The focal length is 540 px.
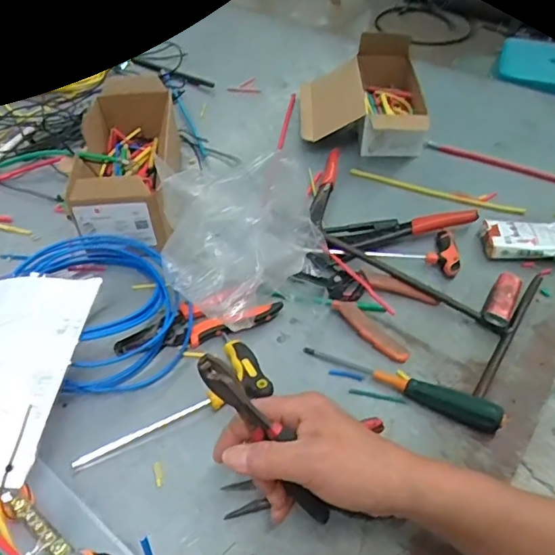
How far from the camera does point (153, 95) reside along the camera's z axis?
73.6 cm

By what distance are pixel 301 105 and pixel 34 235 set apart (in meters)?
0.433

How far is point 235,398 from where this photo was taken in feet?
1.291

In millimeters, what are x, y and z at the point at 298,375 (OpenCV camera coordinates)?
(21, 96, 526)

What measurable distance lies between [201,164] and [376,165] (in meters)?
0.249

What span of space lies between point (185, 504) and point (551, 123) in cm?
73.8

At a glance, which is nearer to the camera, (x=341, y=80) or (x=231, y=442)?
(x=231, y=442)

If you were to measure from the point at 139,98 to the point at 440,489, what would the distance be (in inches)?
24.14

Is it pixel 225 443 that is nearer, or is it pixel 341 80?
pixel 225 443

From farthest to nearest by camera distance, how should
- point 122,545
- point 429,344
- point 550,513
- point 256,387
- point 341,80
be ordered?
point 341,80, point 429,344, point 256,387, point 122,545, point 550,513

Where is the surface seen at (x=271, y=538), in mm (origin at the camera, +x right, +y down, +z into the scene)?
(-5, 203, 421)

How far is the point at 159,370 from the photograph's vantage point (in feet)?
1.719

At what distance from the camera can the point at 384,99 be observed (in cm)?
81.9

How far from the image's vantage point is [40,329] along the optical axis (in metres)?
0.509

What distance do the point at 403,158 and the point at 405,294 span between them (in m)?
0.261

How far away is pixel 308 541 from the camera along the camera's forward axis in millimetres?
423

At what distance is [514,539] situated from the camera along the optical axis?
35.2 cm

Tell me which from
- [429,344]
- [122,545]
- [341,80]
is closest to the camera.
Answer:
[122,545]

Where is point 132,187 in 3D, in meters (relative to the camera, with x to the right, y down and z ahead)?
(-0.154, -0.095, 0.575)

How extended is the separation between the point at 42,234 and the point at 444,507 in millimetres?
547

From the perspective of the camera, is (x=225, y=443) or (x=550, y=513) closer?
(x=550, y=513)

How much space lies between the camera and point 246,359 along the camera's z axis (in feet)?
1.702

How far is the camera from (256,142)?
0.795 meters
